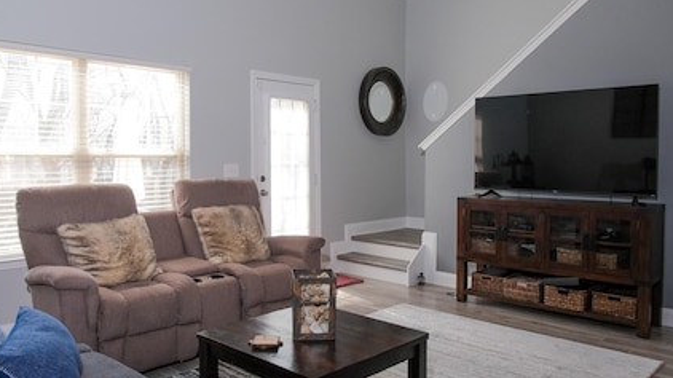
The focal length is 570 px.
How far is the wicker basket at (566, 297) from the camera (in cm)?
413.7
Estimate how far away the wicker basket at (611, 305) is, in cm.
394.0
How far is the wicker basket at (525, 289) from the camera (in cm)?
437.5
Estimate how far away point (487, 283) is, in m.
4.58
